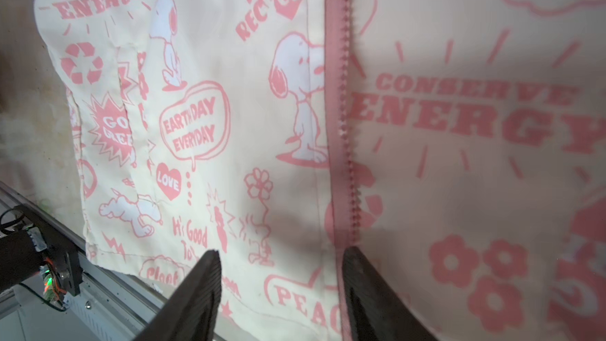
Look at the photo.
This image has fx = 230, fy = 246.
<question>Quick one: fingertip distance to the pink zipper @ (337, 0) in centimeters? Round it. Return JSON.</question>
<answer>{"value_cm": 10}</answer>
